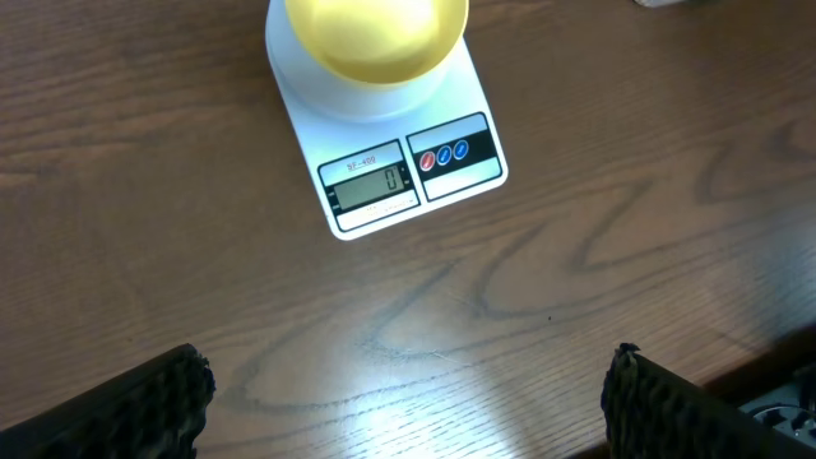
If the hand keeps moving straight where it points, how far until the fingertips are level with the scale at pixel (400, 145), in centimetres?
~25.1 cm.
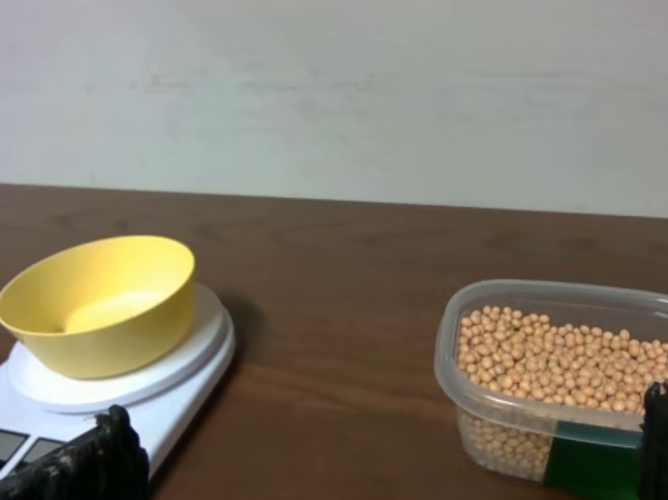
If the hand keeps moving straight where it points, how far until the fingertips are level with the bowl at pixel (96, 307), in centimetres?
~24.9 cm.
